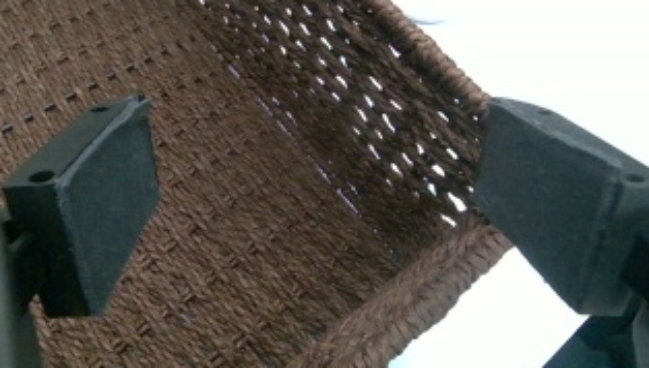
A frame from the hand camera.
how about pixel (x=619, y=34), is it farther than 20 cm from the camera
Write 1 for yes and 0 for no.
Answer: 1
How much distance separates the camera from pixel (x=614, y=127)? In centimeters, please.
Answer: 30.6
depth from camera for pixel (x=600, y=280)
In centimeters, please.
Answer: 8.1
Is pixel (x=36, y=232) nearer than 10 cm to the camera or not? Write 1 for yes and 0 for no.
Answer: 1
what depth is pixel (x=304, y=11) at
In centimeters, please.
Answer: 18.4
